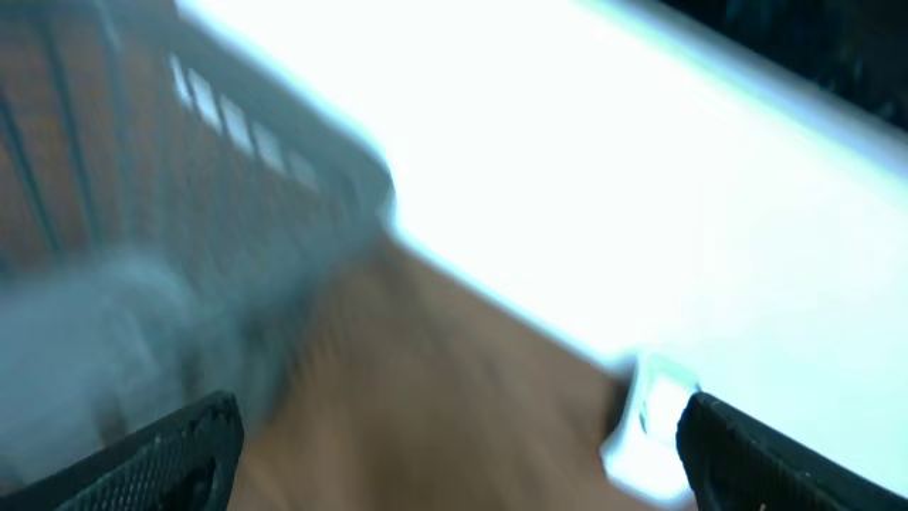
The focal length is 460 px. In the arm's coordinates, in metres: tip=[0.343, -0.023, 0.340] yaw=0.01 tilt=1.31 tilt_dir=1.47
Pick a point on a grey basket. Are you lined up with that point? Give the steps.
Grey basket: pixel (193, 198)
Spot straight below the gripper: below the image
Error right in the image ≈ -0.154 m
Error up in the image ≈ 0.265 m
Image right, in the arm's axes = (cos(yaw), sin(yaw)) = (cos(0.01), sin(0.01)) = (1.000, 0.010)
Image up, in the arm's axes = (-sin(yaw), cos(yaw)) = (-0.010, 1.000)
Move = error right * image right + error up * image up = -0.154 * (1.000, 0.010) + 0.265 * (-0.010, 1.000) = (-0.157, 0.263) m
Goal = tip + move = (0.343, -0.023) + (-0.157, 0.263) = (0.186, 0.240) m
Distance to move = sqrt((-0.157)^2 + 0.263^2) = 0.306 m
Lined up (within 0.02 m)? 0.306 >= 0.02, so no
